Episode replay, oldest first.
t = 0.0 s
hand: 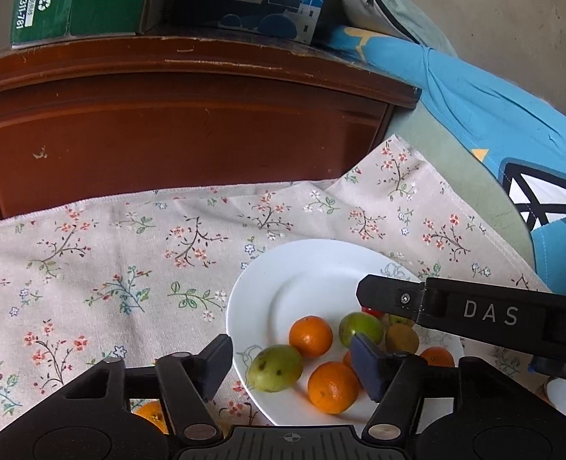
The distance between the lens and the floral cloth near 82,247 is 9.3 inches.
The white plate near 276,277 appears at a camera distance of 10.1 inches.
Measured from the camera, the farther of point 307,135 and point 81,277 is point 307,135.
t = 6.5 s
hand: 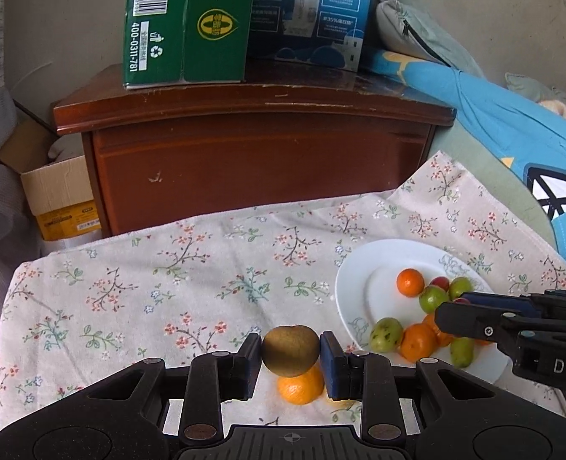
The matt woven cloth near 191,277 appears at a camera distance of 11.8 inches.
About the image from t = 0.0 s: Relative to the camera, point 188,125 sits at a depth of 10.7 inches.
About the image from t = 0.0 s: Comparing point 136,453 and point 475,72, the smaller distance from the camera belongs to point 136,453.
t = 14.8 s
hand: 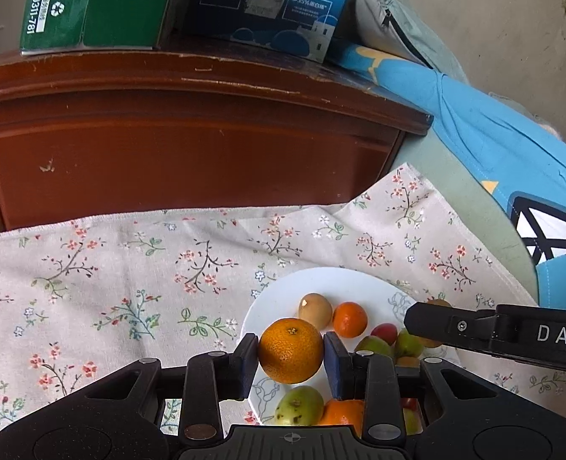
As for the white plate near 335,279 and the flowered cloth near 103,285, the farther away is the white plate.
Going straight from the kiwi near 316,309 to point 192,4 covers 18.8 inches.
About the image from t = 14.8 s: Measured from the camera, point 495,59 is 30.3 inches away.
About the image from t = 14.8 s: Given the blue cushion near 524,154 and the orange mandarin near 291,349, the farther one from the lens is the blue cushion.
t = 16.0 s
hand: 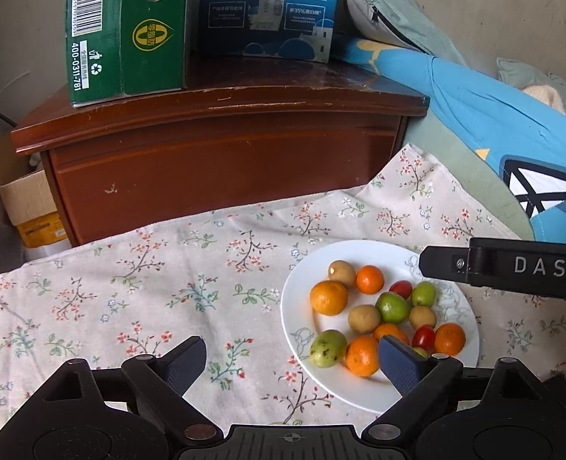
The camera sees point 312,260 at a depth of 13.0 inches.
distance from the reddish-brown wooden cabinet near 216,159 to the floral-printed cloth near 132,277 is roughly 6.2 inches
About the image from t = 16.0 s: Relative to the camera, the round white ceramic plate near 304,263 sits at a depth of 12.7 inches.
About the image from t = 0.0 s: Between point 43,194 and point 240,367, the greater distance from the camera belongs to point 43,194.
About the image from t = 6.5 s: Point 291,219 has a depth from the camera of 15.2 inches.
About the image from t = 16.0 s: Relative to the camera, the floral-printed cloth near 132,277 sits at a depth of 12.0 inches.
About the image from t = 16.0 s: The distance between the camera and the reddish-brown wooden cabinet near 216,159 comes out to 13.4 inches.
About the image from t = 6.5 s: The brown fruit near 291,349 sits 5.5 inches from the camera.
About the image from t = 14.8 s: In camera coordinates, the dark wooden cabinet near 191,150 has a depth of 10.7 inches.
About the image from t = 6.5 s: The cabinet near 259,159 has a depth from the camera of 13.9 inches.
